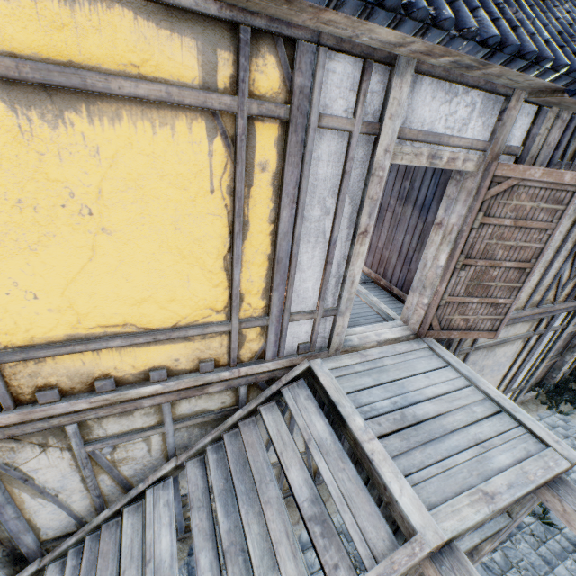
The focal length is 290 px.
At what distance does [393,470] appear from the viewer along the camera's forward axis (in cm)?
224

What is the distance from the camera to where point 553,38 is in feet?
6.95

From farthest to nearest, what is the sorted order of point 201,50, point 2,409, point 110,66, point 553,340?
point 553,340, point 2,409, point 201,50, point 110,66

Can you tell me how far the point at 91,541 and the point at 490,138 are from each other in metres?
5.81

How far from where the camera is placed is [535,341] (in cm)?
582

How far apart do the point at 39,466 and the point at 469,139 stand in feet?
16.5

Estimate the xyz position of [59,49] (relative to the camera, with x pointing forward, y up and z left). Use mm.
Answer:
(1488, 1235, 1179)

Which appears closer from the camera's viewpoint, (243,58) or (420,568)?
(243,58)

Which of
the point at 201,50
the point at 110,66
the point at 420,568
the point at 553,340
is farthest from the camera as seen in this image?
the point at 553,340

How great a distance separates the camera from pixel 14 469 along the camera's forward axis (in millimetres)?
2535

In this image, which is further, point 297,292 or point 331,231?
point 297,292

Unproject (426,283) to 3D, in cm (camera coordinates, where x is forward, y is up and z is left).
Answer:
(369, 6, -177)

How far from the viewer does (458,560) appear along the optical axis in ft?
6.34

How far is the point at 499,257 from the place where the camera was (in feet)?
11.2

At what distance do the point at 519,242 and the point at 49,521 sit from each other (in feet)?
19.7

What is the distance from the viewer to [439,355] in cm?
362

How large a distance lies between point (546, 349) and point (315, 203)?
6962mm

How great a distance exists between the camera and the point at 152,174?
1.91 meters

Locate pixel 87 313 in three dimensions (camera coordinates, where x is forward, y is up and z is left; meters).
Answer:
(2.18, -0.19, 1.52)

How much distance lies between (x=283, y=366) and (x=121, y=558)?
2327mm

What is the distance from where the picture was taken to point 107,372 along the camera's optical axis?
248cm

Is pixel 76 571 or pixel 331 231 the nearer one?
pixel 331 231

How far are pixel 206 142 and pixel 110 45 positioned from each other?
0.65 m
